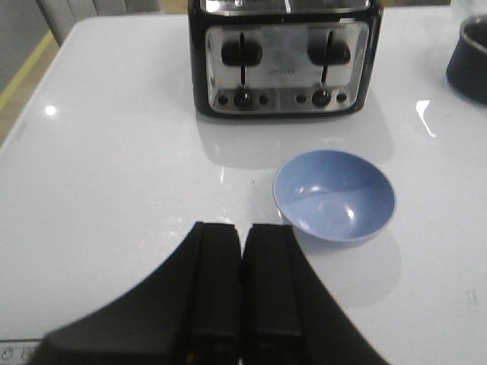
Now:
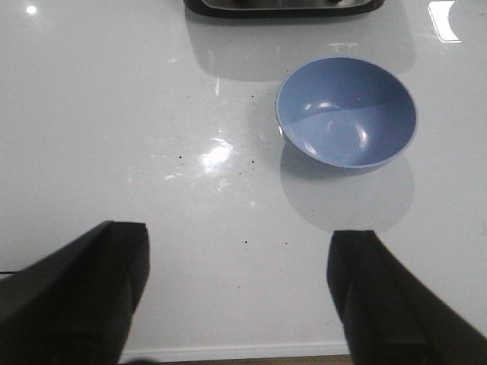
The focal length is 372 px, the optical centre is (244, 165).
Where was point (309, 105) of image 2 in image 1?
[302, 189]
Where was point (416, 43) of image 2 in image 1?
[394, 138]
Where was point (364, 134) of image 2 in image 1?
[352, 213]
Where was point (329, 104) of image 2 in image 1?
[319, 188]
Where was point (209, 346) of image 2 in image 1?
out of view
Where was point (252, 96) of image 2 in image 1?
[252, 182]
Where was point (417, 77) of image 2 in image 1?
[396, 166]
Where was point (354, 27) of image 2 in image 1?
[339, 126]
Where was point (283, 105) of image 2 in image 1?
[279, 188]
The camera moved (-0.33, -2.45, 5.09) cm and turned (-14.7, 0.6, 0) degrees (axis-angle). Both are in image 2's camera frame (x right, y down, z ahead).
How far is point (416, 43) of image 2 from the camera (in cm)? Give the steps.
In image 1: (394, 138)
Lens distortion: small
Corrected for the turn = (394, 138) rotated by (14.7, -0.6, 0) degrees = (397, 38)
Disparity in x = 397 - 416 = -19 px
Pixels from centre = 397 - 244 = 153 px
Depth = (focal length * move right - pixels from centre * move ahead) / disparity = (372 * (-0.33) - 153 * 5.09) / (-19) = (-122.76 - 778.77) / (-19) = -901.53 / (-19) = 47.4 cm
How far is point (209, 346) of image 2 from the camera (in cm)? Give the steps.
In image 1: out of view, so can't triangulate
Depth ~ 31.0 cm
